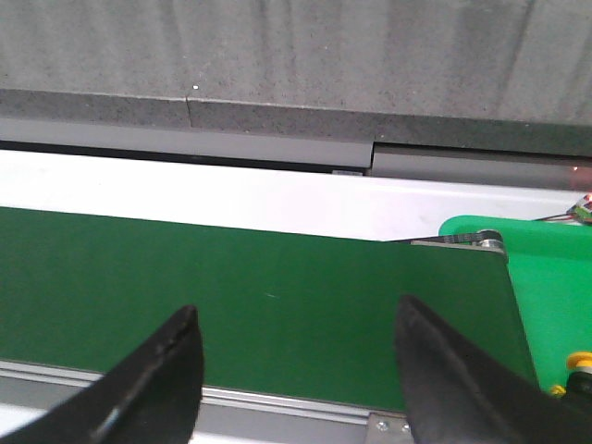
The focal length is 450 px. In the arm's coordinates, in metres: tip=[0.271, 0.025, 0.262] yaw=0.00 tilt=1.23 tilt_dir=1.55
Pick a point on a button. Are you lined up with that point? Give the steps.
Button: pixel (580, 362)
Spot straight below the gripper: below the image
Error right in the image ≈ 0.222 m
Error up in the image ≈ 0.126 m
Image right, in the arm's axes = (cos(yaw), sin(yaw)) = (cos(0.00), sin(0.00)) = (1.000, 0.000)
Image up, in the arm's axes = (-sin(yaw), cos(yaw)) = (0.000, 1.000)
Move = error right × image right + error up × image up = 0.222 × (1.000, 0.000) + 0.126 × (0.000, 1.000) = (0.222, 0.126) m
Target = tip + move = (0.271, 0.025) + (0.222, 0.126) = (0.493, 0.151) m
Distance to move = √(0.222² + 0.126²) = 0.255 m
Lined up (within 0.02 m)? 0.255 ≥ 0.02, so no
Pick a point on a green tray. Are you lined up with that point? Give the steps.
Green tray: pixel (555, 278)
Spot straight below the gripper: below the image
Error right in the image ≈ 0.257 m
Error up in the image ≈ 0.230 m
Image right, in the arm's axes = (cos(yaw), sin(yaw)) = (cos(0.00), sin(0.00)) = (1.000, 0.000)
Image up, in the arm's axes = (-sin(yaw), cos(yaw)) = (0.000, 1.000)
Move = error right × image right + error up × image up = 0.257 × (1.000, 0.000) + 0.230 × (0.000, 1.000) = (0.257, 0.230) m
Target = tip + move = (0.271, 0.025) + (0.257, 0.230) = (0.528, 0.255) m
Distance to move = √(0.257² + 0.230²) = 0.345 m
Lined up (within 0.02 m)? 0.345 ≥ 0.02, so no
